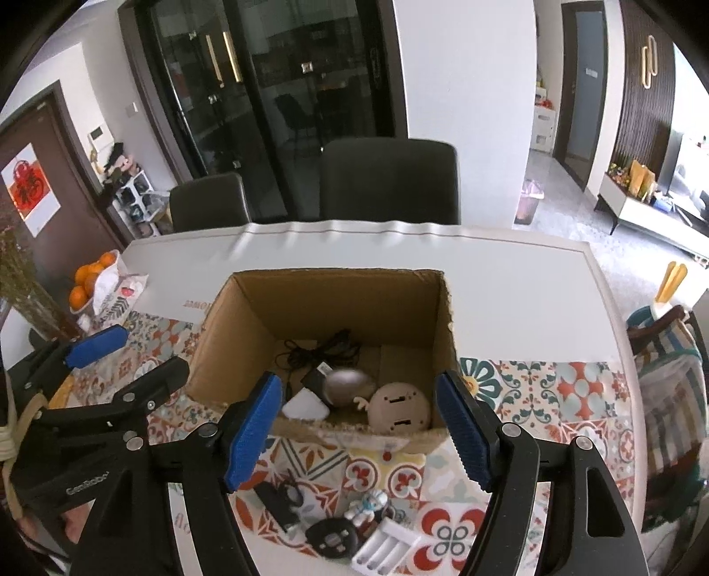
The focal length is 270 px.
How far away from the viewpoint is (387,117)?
3.621 ft

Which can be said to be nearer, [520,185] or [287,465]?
[287,465]

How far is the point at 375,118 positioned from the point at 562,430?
1426 mm

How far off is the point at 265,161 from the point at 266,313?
1.52 meters

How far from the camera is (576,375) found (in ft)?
0.97

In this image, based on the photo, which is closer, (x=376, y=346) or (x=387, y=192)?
(x=376, y=346)

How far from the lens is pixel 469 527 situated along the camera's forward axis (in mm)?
215

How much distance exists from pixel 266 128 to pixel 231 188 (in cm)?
93.8

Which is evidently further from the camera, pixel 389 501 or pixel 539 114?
pixel 539 114

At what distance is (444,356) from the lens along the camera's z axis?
0.24 m

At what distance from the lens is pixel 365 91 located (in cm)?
102.9

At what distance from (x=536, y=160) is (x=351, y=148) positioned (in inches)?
114.18

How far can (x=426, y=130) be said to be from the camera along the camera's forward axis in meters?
1.06

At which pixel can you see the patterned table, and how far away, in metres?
(532, 390), 0.303 metres

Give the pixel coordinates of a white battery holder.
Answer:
(388, 547)

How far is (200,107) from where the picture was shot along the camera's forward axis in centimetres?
118.0

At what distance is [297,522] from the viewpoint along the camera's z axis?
0.759 feet

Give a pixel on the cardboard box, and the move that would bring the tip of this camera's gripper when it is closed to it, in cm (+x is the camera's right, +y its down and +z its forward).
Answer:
(310, 306), offset (-5.7, -3.5, 18.6)

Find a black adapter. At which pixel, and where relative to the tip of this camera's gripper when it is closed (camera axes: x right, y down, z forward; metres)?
(317, 375), offset (-0.051, 0.049, 0.194)

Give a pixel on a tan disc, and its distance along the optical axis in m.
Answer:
[401, 408], 0.279 m

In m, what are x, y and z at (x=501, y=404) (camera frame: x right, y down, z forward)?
(0.184, 0.128, 0.302)

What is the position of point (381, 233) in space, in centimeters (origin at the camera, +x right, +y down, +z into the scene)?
(4.6, -14.3, 53.5)
